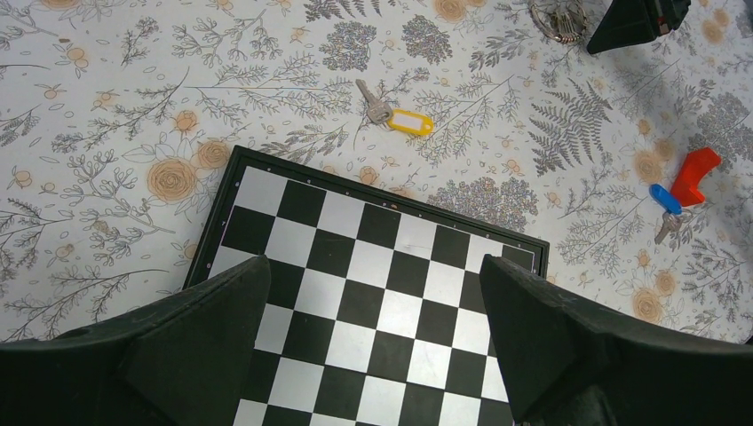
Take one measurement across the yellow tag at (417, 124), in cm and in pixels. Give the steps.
Physical span ≈ 4.2 cm
Edge pixels: (393, 118), (432, 128)
Span in the image = sqrt((432 - 393)^2 + (128 - 118)^2) = 40 px
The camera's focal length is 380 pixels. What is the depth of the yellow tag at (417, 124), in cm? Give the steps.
Depth = focal length * physical span / span in the image = 380 * 4.2 / 40 = 39.9 cm
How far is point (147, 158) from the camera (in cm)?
32.7
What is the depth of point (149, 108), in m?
0.336
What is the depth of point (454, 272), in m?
0.353
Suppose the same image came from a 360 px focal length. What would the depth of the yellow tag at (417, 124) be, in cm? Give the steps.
Depth = focal length * physical span / span in the image = 360 * 4.2 / 40 = 37.8 cm
